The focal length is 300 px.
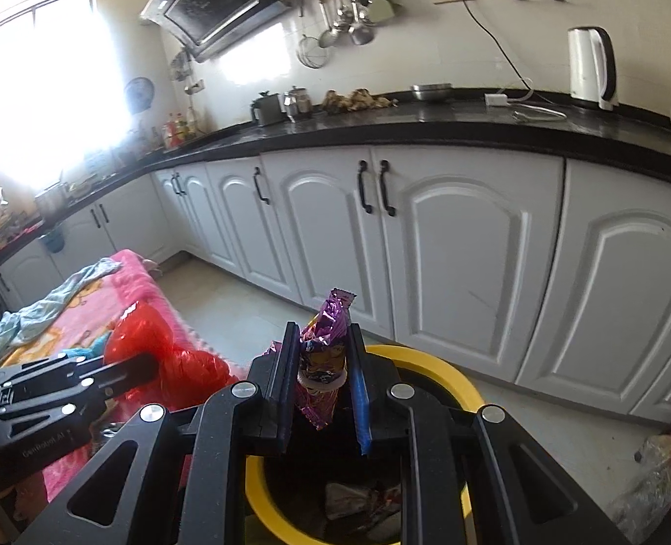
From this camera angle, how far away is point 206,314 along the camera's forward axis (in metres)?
1.387

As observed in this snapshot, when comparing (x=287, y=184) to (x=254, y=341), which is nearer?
(x=287, y=184)

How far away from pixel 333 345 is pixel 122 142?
8.162ft

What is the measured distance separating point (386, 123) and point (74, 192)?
6.873 ft

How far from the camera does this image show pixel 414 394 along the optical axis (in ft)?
0.259

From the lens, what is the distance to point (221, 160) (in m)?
0.985

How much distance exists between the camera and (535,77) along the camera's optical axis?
0.640 meters

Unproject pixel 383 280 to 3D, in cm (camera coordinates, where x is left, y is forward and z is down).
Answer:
(-12.8, 80.6, 2.2)

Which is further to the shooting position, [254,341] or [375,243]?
[254,341]

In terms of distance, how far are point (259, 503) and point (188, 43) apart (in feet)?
7.174

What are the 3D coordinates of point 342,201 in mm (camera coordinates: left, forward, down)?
(-18, 737, -176)

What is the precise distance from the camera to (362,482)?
40.9cm

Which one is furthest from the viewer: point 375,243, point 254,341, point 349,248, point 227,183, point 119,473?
point 254,341

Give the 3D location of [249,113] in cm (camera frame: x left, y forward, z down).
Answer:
(50.6, 155.4, -93.8)

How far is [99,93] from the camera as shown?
4.767ft

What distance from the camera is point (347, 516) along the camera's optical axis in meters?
0.376

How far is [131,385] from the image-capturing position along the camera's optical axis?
135mm

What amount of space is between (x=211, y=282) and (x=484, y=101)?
1585 millimetres

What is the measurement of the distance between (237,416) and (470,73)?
3.653 feet

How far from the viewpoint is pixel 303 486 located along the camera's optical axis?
372 millimetres

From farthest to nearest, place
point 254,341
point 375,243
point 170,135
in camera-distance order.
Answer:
point 170,135, point 254,341, point 375,243

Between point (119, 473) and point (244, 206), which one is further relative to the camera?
point (244, 206)
